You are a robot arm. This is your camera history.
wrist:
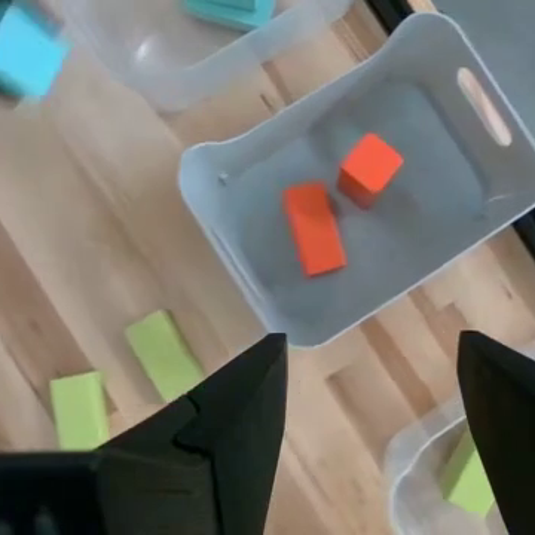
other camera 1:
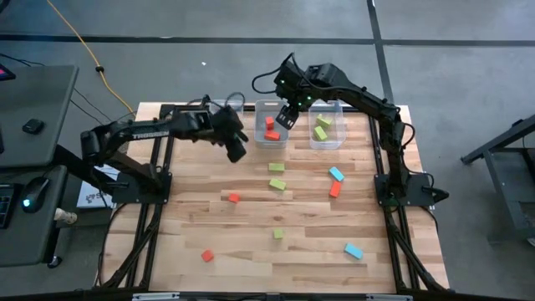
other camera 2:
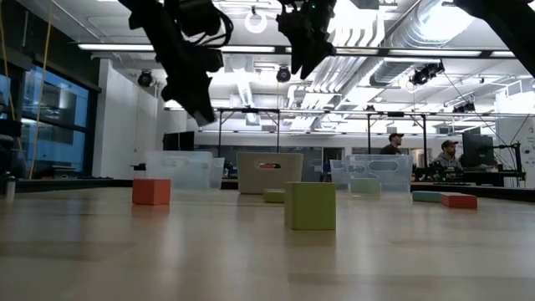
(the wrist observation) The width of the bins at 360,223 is 21 centimetres.
